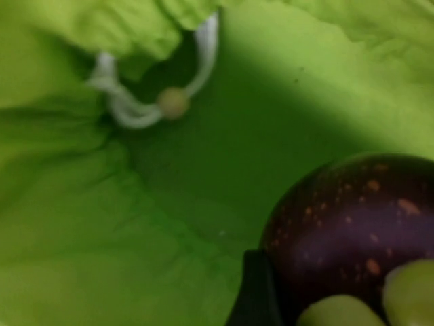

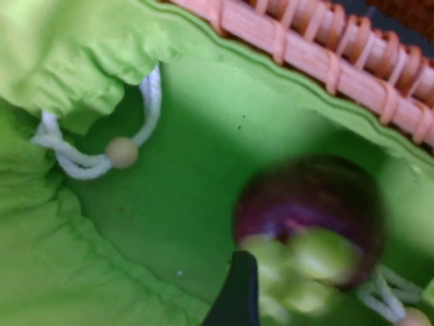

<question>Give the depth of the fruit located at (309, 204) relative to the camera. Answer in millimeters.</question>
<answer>I'd say 166 millimetres.</answer>
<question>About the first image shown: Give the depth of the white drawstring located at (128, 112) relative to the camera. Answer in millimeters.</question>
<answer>About 193 millimetres from the camera.</answer>
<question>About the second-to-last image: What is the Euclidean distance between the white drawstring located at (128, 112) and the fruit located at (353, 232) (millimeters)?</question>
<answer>approx 129 millimetres</answer>
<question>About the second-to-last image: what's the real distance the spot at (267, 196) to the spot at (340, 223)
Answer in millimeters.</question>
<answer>Straight line: 116 millimetres.</answer>
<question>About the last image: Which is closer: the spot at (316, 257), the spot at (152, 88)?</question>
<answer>The spot at (316, 257), I think.</answer>
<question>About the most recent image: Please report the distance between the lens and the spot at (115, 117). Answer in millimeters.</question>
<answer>203 millimetres or so.</answer>
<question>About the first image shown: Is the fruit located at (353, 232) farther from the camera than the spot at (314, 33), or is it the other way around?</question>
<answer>The farther one is the spot at (314, 33).</answer>
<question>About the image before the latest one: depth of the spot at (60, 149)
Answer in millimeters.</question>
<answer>Somewhere near 183 millimetres.</answer>
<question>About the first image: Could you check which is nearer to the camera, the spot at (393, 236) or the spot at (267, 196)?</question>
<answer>The spot at (393, 236) is closer.</answer>
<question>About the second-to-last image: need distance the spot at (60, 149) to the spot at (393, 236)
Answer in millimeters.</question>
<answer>Around 144 millimetres.</answer>
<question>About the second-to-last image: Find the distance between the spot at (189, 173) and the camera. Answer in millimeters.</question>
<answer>That's 219 millimetres.</answer>
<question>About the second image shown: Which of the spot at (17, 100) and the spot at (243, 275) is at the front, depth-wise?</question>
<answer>The spot at (243, 275), by the look of it.</answer>
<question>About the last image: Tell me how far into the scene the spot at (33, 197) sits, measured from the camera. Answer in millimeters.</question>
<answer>I'd estimate 193 millimetres.</answer>
